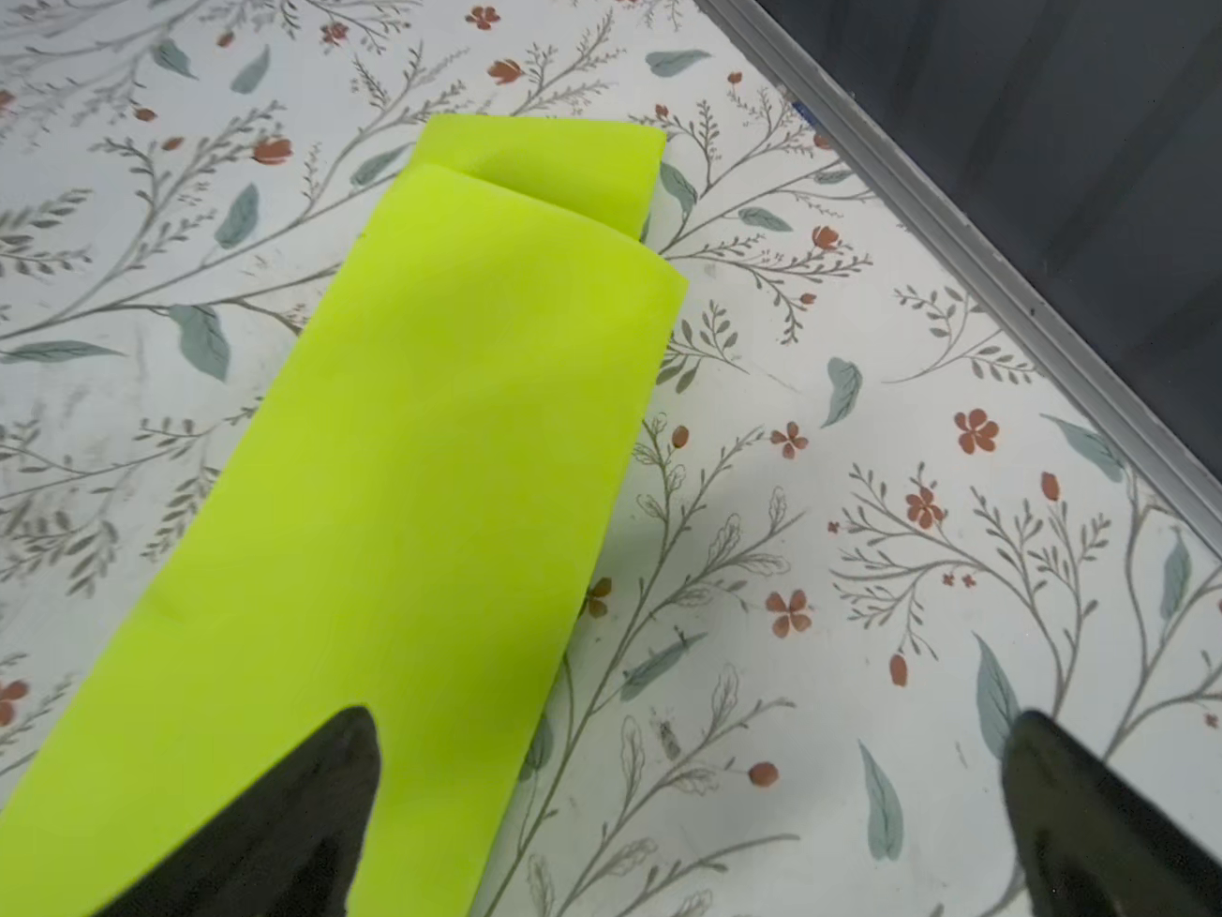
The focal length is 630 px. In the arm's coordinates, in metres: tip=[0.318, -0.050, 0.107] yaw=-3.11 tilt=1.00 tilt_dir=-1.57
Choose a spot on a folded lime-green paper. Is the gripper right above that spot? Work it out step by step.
Folded lime-green paper: pixel (425, 467)
Where the gripper would land: (682, 764)
Error right in the picture ≈ -0.081 m
Error up in the picture ≈ 0.073 m
Picture right, in the arm's axes = (cos(yaw), sin(yaw)) = (cos(-3.11), sin(-3.11)) = (-1.000, -0.032)
Picture up, in the arm's axes = (-sin(yaw), cos(yaw)) = (0.032, -1.000)
Move = error right * picture right + error up * picture up = -0.081 * (-1.000, -0.032) + 0.073 * (0.032, -1.000) = (0.083, -0.070) m
Goal = tip + move = (0.318, -0.050) + (0.083, -0.070) = (0.401, -0.120) m
Length of the move = sqrt(0.083^2 + (-0.070)^2) = 0.109 m
Lined up (within 0.02 m)? 0.109 >= 0.02, so no
